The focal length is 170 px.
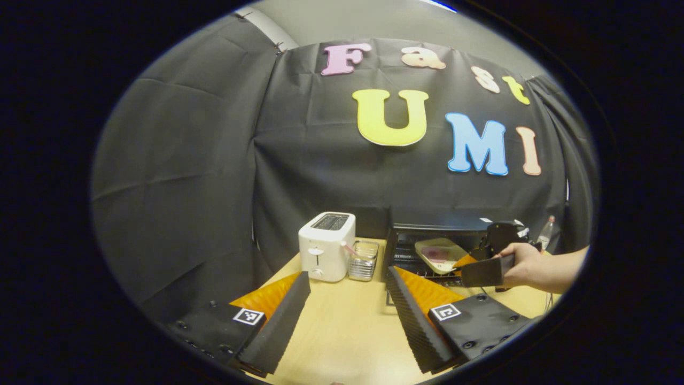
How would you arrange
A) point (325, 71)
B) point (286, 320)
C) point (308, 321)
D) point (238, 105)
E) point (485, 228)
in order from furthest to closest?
point (325, 71), point (238, 105), point (485, 228), point (308, 321), point (286, 320)

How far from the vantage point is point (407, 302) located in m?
0.081

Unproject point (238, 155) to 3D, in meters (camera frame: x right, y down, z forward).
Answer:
(-0.452, -0.200, 0.625)

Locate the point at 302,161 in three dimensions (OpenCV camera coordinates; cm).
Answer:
(-18.1, -18.5, 75.9)

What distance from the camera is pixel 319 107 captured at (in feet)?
2.326

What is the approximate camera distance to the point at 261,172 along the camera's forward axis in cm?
75.0

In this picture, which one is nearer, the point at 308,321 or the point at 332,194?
the point at 308,321

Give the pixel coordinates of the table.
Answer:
(347, 342)

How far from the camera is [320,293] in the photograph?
1.306 ft

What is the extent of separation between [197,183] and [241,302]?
24.21 inches

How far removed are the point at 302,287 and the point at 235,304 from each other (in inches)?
2.29

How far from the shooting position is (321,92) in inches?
27.51

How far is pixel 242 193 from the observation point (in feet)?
2.208

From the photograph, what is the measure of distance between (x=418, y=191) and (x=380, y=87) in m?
0.583

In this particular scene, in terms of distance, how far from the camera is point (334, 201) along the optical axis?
2.518ft

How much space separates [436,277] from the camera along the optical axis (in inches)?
15.50

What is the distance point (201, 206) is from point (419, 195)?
0.884 m
